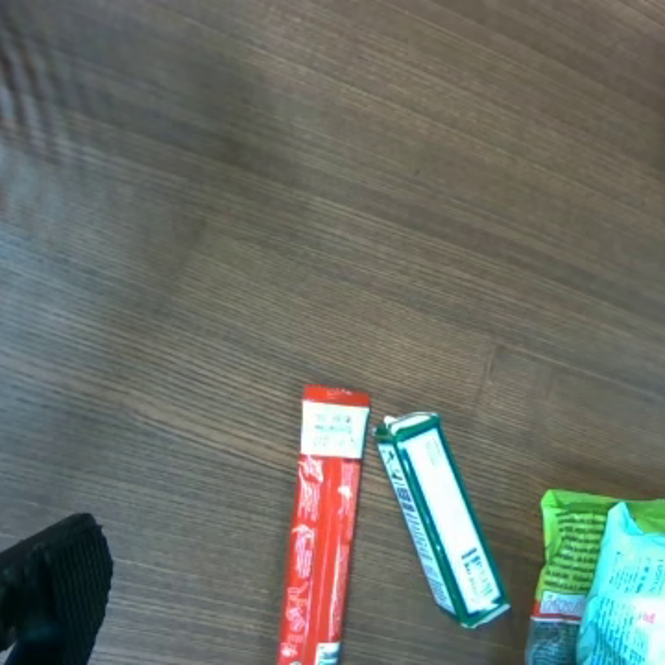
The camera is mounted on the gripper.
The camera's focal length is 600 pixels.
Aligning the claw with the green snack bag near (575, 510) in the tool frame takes 85 millimetres right and 144 millimetres down.
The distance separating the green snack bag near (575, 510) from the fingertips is 236 millimetres.
